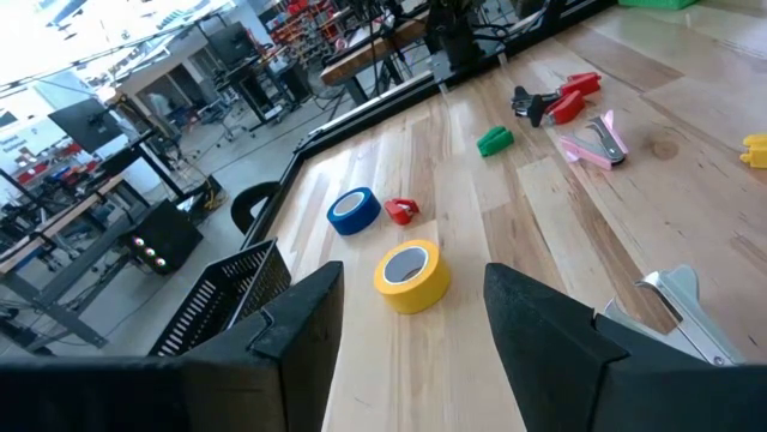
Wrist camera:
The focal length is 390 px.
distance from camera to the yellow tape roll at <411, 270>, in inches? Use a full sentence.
The camera is separated from the yellow tape roll at <411, 270> by 12.6 inches.
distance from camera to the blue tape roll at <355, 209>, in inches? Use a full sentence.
The camera is separated from the blue tape roll at <355, 209> by 17.6 inches.
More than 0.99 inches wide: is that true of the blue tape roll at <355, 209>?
Yes
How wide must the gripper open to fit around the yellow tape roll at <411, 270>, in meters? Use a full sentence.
The real width of the yellow tape roll at <411, 270> is roughly 0.054 meters.
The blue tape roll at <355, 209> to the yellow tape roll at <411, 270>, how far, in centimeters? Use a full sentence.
Measured in 3D, the distance from the blue tape roll at <355, 209> to the yellow tape roll at <411, 270> is 14.9 centimeters.
